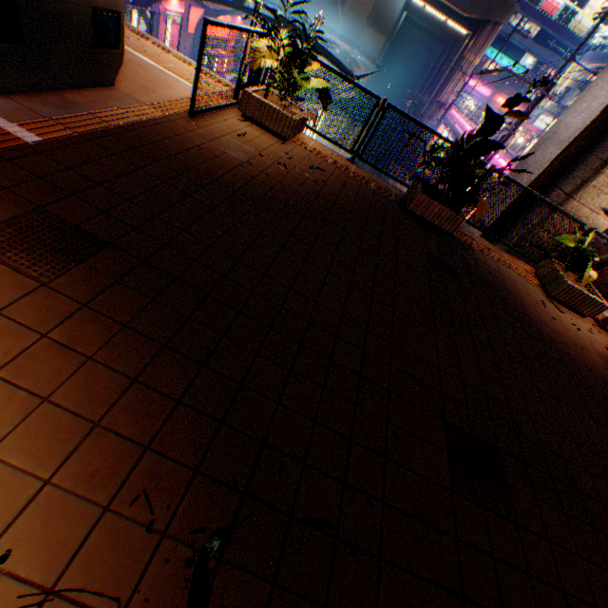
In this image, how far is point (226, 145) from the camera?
4.55 metres

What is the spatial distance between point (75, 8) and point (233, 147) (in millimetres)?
2102

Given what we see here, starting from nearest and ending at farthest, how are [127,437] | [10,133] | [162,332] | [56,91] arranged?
[127,437]
[162,332]
[10,133]
[56,91]

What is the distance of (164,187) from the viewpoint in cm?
322

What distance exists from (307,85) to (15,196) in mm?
4680

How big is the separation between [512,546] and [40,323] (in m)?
3.44

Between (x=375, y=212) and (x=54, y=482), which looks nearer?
(x=54, y=482)

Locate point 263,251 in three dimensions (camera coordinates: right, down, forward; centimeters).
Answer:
(-43, -56, 320)

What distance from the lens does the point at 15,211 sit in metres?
2.25

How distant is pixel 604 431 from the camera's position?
3658 millimetres

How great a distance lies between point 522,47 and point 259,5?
6862 centimetres

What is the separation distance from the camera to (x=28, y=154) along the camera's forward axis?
2.70 meters

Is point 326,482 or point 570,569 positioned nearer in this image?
point 326,482

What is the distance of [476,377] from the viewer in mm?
3295

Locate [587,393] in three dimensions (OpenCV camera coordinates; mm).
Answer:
(3844, 1217, 4121)

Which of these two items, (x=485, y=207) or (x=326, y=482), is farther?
(x=485, y=207)

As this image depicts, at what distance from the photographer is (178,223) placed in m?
2.92

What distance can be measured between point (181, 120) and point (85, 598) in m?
5.18

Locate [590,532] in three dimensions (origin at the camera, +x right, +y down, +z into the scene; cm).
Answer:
(237, 189, 252)

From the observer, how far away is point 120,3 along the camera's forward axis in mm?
3746

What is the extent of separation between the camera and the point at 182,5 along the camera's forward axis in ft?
68.7

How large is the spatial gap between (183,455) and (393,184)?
32295mm

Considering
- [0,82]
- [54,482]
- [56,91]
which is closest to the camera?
[54,482]
